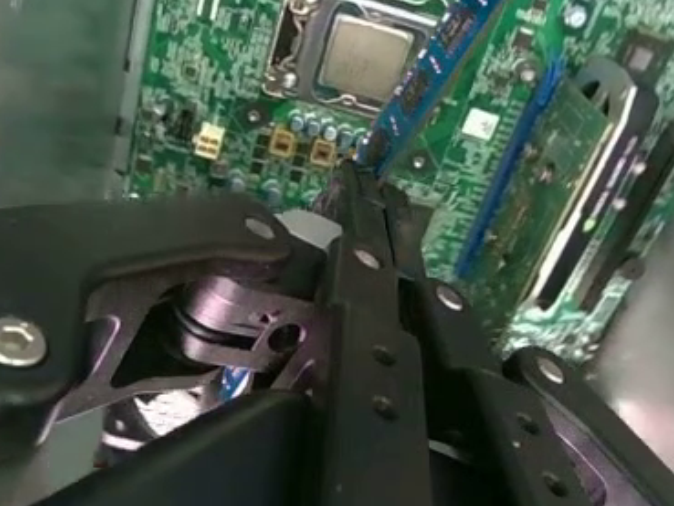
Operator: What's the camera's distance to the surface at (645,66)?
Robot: Approximately 30.1 centimetres.
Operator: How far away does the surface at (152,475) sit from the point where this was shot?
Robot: Approximately 7.1 centimetres.
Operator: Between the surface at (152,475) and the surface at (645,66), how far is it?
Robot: Approximately 28.9 centimetres.
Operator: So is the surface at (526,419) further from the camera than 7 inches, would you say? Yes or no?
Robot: No.
